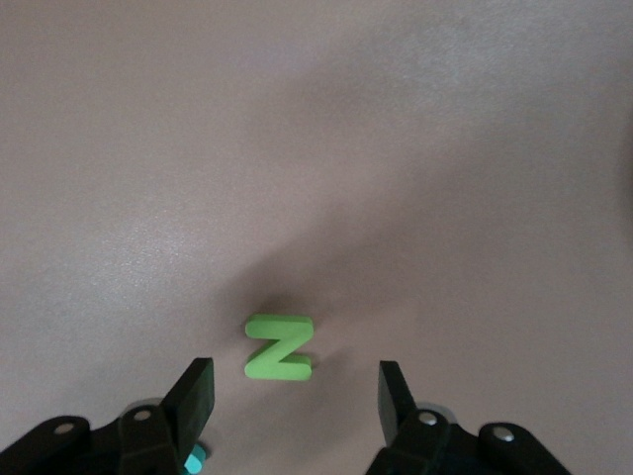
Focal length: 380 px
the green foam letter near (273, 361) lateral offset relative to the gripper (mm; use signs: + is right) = -12
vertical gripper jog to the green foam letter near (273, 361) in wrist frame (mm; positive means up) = +3
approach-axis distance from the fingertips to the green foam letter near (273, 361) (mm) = 20
